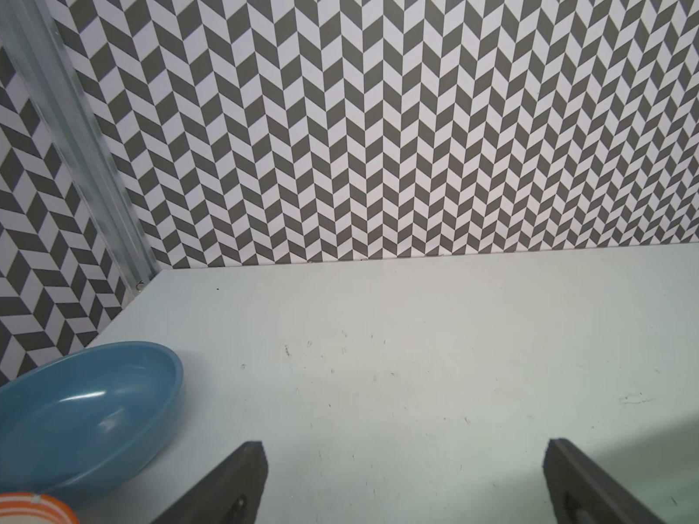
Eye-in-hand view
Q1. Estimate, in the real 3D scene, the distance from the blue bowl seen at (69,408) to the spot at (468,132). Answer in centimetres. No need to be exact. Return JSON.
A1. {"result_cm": 50}

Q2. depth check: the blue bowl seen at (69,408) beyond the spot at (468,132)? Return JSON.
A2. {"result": false}

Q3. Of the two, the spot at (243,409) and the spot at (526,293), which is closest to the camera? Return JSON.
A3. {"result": "spot at (243,409)"}

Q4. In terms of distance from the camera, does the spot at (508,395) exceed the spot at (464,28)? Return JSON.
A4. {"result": false}

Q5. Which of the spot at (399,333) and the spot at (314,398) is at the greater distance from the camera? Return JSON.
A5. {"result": "spot at (399,333)"}

